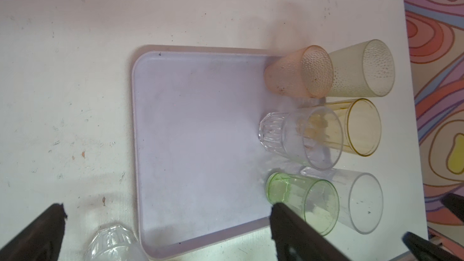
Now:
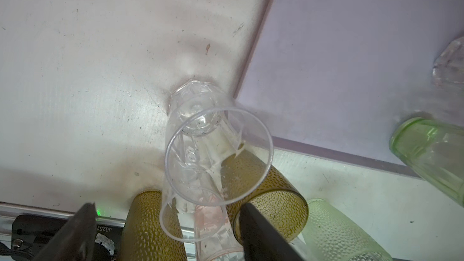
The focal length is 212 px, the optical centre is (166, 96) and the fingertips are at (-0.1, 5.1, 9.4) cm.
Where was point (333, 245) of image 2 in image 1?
out of view
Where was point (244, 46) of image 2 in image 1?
[131, 186]
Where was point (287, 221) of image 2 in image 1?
out of view
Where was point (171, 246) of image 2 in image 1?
out of view
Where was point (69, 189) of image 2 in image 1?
out of view
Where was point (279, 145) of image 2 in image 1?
[191, 247]
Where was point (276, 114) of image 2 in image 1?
[178, 223]
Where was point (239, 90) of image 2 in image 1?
[140, 221]
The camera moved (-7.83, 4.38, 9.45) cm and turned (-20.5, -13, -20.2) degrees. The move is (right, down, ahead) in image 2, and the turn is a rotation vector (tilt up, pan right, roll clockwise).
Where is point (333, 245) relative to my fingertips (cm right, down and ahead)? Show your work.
Same point in image 1: out of view, so can't triangulate
Depth by eye ≈ 24.5 cm
Right of the camera ≈ 19.3 cm
Down from the camera ≈ 16.1 cm
From the fingertips = (right, down, depth) - fingertips = (19.3, 16.1, 24.5) - (-0.1, 5.1, 9.4) = (19.4, 11.0, 15.1) cm
Between the fingers? no
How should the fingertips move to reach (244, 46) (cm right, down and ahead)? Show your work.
Same point in image 1: (131, 186)
Lens distortion: small
With the camera's turn undone = (131, 186) rotated by (20.5, 13, 20.2) degrees = (166, 98)
Disparity in x = 166 - 244 = -78 px
Pixels from centre = 166 - 166 = 0 px
Depth = (focal length · move right - pixels from centre · move ahead) / disparity = (212 · (-7.83) - 0 · 9.45) / (-78) = (-1659.96 - 0) / (-78) = -1659.96 / (-78) = 21.3 cm
Right of the camera ≈ 7.8 cm
Down from the camera ≈ -4.7 cm
From the fingertips = (right, down, depth) - fingertips = (7.8, -4.7, 21.3) - (-0.1, 5.1, 9.4) = (7.9, -9.8, 11.9) cm
Between the fingers? no
